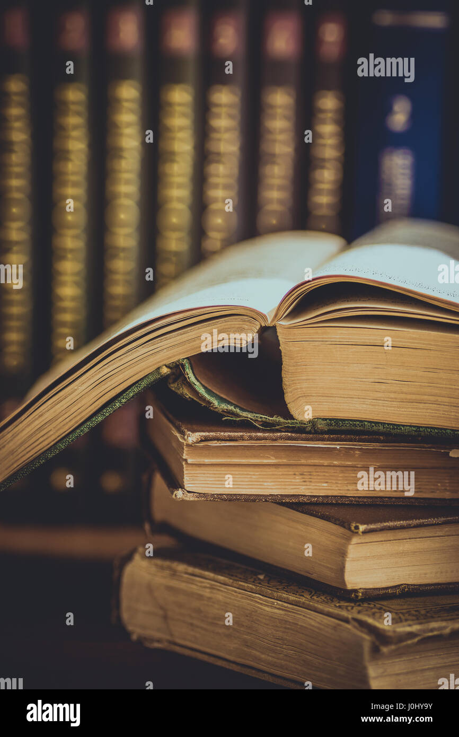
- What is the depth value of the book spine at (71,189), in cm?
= 52.3
